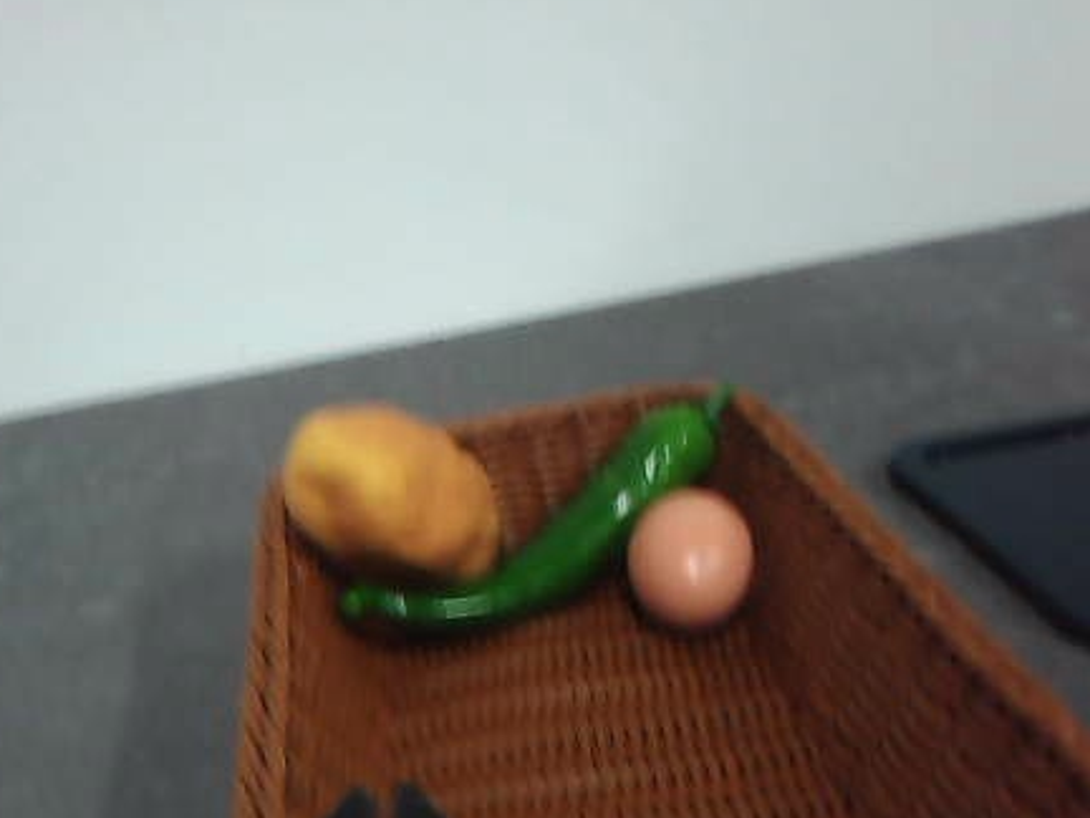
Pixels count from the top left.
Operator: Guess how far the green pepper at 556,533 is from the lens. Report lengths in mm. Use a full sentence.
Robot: In this image, the depth of the green pepper at 556,533 is roughly 421 mm.
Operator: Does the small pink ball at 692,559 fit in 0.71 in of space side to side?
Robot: No.
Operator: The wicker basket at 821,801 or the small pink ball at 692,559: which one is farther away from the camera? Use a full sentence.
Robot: From the camera's viewpoint, the farther of the wicker basket at 821,801 and the small pink ball at 692,559 is the small pink ball.
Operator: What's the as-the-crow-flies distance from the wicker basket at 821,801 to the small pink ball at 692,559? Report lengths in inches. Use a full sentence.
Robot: The vector from the wicker basket at 821,801 to the small pink ball at 692,559 has a length of 3.6 in.
